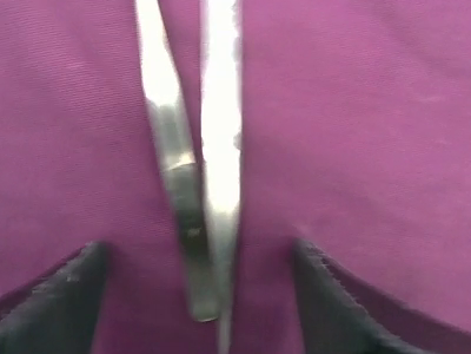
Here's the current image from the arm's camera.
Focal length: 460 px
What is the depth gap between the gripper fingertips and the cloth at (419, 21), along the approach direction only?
Approximately 5.1 cm.

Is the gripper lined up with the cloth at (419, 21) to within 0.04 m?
No.

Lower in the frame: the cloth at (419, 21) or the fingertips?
The fingertips.

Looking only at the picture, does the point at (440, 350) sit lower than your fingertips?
Yes.

